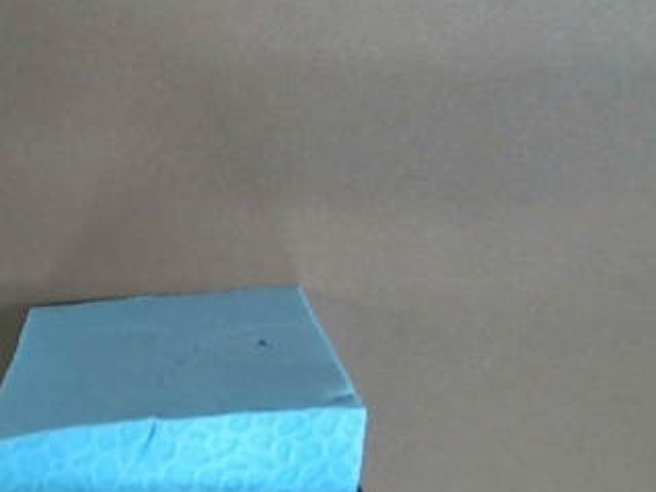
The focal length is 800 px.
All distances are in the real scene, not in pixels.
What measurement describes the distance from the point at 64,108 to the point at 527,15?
0.097 m

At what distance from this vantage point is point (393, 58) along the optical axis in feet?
0.543

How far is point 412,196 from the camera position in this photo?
0.580 ft

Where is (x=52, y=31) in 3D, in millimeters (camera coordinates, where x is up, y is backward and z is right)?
(42, -150, -54)

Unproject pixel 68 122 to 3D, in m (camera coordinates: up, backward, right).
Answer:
(0.025, -0.157, -0.053)

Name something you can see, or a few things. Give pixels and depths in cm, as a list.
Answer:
- blue block [171, 488]: 12.1 cm

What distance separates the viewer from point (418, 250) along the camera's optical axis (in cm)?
18.2

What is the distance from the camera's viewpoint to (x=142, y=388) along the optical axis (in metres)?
0.128

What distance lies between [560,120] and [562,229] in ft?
0.083

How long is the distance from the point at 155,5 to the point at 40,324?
0.069m

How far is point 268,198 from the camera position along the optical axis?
17.1 centimetres

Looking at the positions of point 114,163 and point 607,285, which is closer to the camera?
point 114,163

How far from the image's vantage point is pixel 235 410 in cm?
12.1

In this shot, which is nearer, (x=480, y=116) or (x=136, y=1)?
(x=136, y=1)

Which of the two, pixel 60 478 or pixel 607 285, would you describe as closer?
pixel 60 478

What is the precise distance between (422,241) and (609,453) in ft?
0.256

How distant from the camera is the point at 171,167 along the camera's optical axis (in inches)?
6.47

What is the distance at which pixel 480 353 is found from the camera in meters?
0.194
